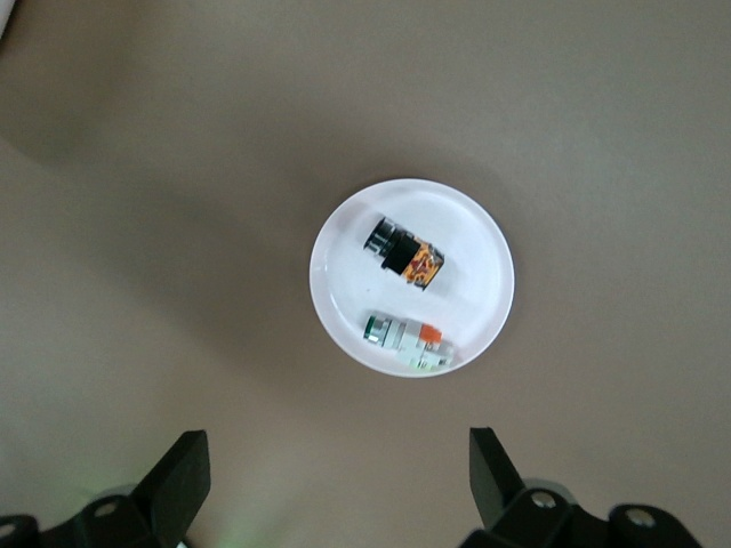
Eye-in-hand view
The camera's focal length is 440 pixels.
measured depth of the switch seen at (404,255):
38 cm
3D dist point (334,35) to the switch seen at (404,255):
20 cm
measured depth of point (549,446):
43 cm
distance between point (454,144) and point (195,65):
25 cm
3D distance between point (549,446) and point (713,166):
28 cm
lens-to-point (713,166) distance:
34 cm
